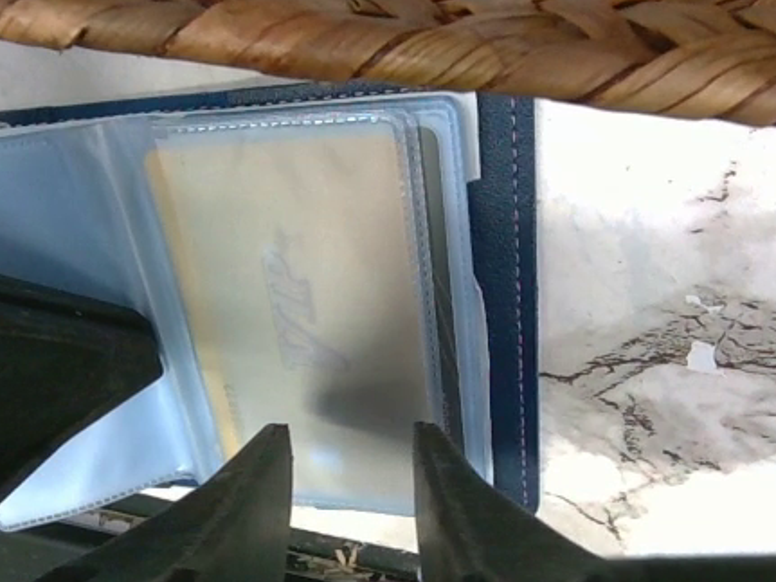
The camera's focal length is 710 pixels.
| fingertip distance (the gold card at x=292, y=240) | 44 millimetres |
